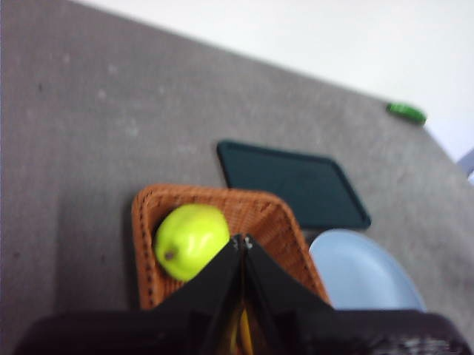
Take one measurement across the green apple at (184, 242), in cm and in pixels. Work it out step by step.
Actual span ~ 7.7 cm
Edges: (162, 265), (218, 209)
Span in pixels = sqrt((218 - 162)**2 + (265 - 209)**2) = 79 px
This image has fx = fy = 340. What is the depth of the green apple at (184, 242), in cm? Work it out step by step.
Depth = focal length * actual span / span in pixels = 340 * 7.7 / 79 = 33.1 cm
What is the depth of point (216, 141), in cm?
55.2
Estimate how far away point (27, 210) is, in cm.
34.0
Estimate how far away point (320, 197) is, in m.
0.576
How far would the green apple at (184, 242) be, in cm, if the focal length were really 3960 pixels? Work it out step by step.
Depth = focal length * actual span / span in pixels = 3960 * 7.7 / 79 = 386.0 cm
